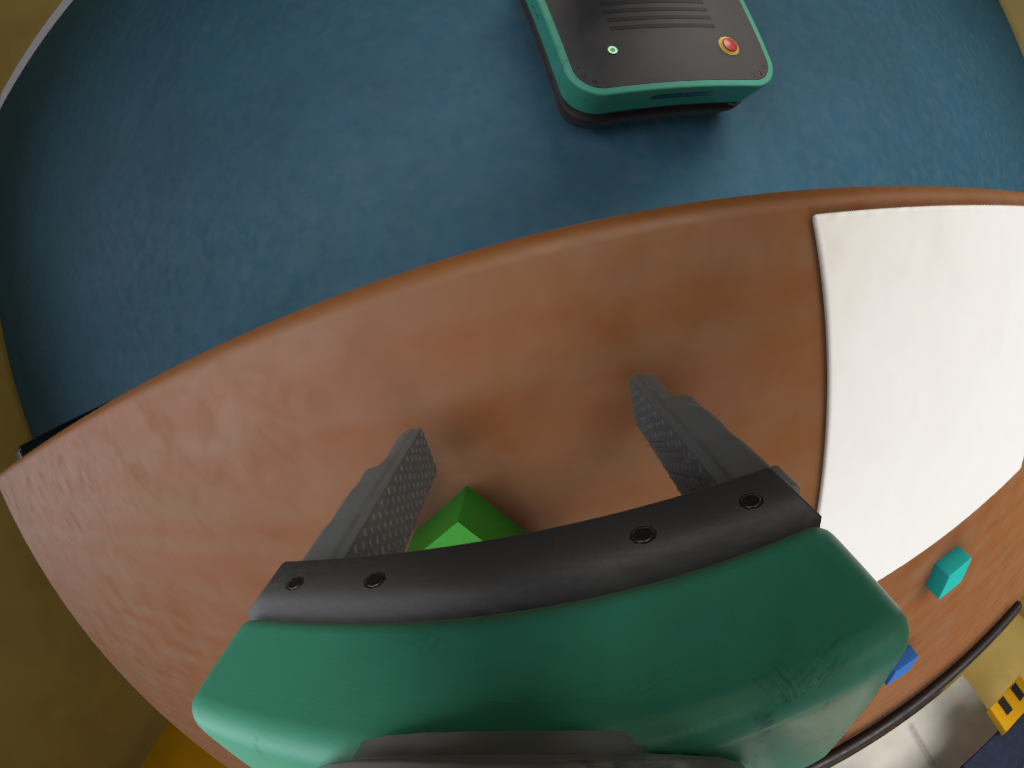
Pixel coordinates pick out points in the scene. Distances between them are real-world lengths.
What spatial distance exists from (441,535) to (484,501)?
37 millimetres

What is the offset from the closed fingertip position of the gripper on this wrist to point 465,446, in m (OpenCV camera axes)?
(-0.032, 0.012, 0.022)

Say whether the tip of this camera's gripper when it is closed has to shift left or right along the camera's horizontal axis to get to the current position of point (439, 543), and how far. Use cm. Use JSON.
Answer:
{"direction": "left", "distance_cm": 4.3}

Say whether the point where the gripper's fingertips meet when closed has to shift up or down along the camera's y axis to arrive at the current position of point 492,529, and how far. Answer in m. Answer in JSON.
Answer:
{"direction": "down", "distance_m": 0.055}

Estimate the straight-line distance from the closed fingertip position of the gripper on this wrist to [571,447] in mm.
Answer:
33

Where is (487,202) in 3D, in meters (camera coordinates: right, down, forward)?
(-0.058, -0.427, 0.885)

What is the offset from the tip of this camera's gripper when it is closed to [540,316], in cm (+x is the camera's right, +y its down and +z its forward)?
(0.5, -5.1, 0.1)

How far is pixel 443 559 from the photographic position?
7.1 centimetres

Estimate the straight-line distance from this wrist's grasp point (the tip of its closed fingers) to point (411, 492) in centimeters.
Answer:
6.1

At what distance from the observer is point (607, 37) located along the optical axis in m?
0.546

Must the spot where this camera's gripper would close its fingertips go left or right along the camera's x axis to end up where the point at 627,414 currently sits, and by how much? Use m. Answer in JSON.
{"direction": "right", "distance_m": 0.051}

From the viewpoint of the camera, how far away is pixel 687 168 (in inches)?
32.94

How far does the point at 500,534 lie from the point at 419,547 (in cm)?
4.3

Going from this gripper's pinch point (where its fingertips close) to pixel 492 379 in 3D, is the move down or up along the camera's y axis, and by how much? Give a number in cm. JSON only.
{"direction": "up", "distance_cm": 2.2}

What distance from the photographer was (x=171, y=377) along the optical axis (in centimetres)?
20.4

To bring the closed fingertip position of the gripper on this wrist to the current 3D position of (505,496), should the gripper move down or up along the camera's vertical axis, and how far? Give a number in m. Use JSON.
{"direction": "down", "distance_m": 0.041}

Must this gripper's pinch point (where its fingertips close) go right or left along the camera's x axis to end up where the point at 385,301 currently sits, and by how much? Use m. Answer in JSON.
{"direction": "left", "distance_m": 0.069}

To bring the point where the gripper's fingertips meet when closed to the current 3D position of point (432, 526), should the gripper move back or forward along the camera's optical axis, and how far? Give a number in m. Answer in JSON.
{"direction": "forward", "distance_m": 0.020}

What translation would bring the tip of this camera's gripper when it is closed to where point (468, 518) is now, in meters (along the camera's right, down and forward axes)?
(-0.029, 0.046, 0.004)

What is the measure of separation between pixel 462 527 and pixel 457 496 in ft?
0.102
